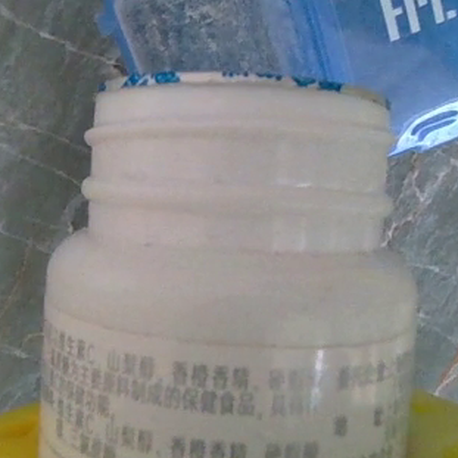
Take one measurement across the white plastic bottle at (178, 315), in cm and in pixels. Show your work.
Actual size: about 4.2 cm
Edge pixels: (44, 315), (416, 315)
Size in the image = 416 - 44 = 372 px
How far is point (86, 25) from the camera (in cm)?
10.1
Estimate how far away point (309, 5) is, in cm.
8.4
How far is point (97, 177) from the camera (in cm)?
6.5
